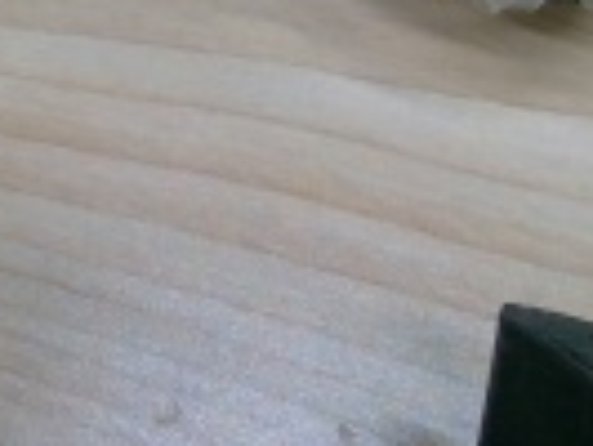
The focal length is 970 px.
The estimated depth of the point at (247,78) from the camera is 0.14 m.
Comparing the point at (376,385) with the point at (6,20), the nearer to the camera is the point at (376,385).
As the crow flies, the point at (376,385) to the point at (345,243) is 0.02 m.
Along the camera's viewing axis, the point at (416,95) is 0.14 m out.
